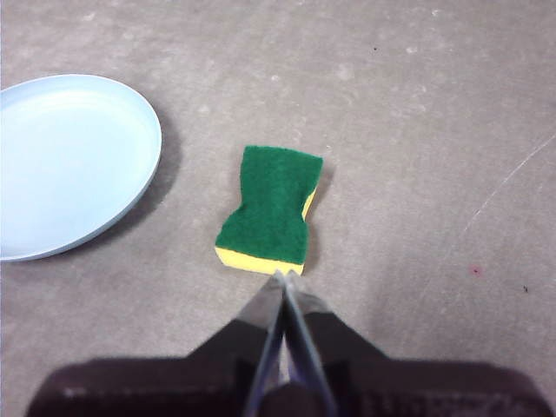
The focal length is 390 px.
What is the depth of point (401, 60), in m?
0.446
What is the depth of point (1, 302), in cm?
29.8
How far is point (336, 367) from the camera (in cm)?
6.8
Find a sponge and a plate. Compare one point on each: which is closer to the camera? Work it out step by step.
Sponge: pixel (263, 238), depth ~ 29.0 cm
Plate: pixel (82, 138), depth ~ 37.5 cm
Comparison: 29.0 < 37.5
Answer: sponge
